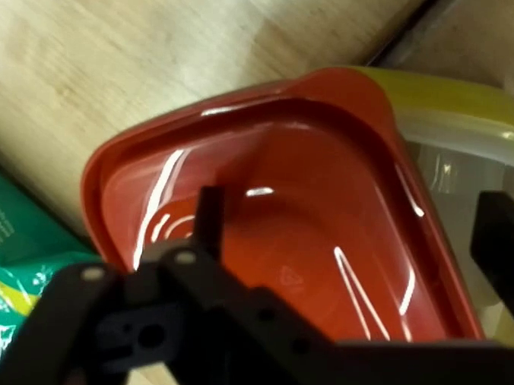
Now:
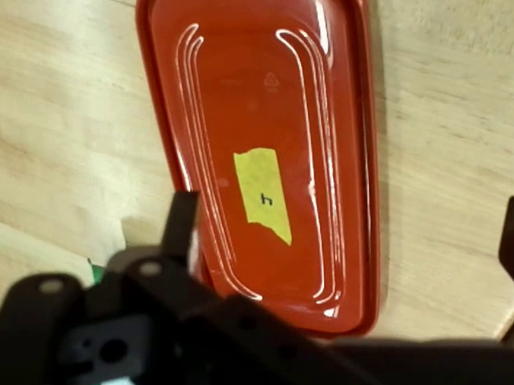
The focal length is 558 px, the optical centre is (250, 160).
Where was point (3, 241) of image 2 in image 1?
out of view
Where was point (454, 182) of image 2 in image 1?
[210, 8]
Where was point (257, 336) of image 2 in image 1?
on the gripper
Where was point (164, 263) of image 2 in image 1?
on the gripper
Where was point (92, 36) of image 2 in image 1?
out of view
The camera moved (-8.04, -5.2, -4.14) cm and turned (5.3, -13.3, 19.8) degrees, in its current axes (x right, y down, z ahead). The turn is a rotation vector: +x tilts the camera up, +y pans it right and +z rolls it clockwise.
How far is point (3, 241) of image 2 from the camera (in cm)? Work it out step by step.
In image 1: out of view, so can't triangulate
Depth ≈ 45.2 cm
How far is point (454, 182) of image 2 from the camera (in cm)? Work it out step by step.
In image 1: (210, 8)
Lens distortion: small
With the camera's turn undone = (210, 8) rotated by (-5.3, 13.3, -19.8) degrees = (298, 61)
Shift in x = 298 - 454 = -156 px
Pixels from centre = 298 - 250 = 48 px
Depth = (focal length × move right - pixels from centre × move ahead) / shift = (558 × (-8.04) - 48 × (-4.14)) / (-156) = (-4486.32 - (-198.72)) / (-156) = -4287.6 / (-156) = 27.5 cm
